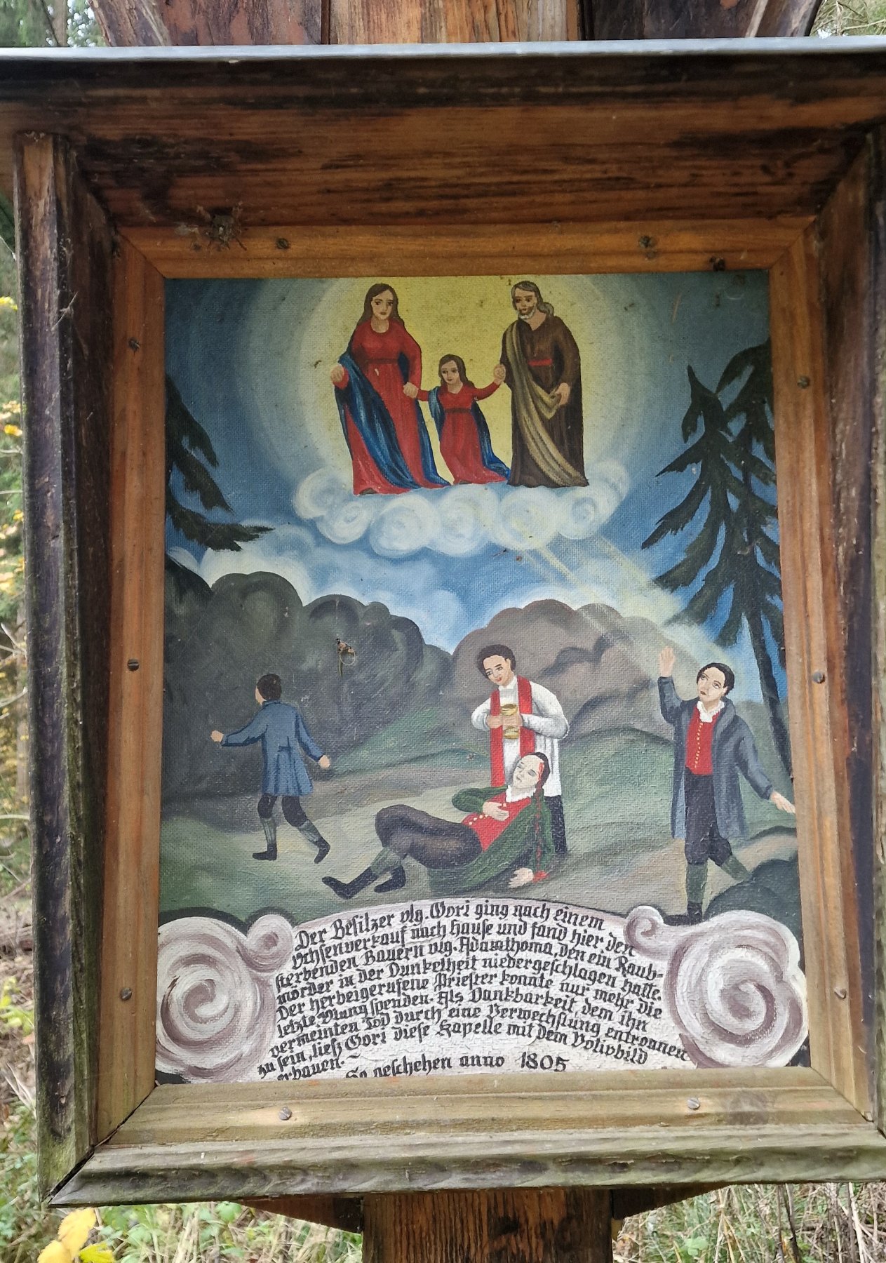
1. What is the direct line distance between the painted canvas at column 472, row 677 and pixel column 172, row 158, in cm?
~35.7 cm.
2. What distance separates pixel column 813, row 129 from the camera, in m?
~0.789 m.
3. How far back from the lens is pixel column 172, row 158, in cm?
~79.5 cm.
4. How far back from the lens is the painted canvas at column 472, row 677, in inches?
~33.3 in.
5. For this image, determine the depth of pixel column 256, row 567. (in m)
~0.850 m.
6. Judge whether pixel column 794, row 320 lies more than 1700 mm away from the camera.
No.
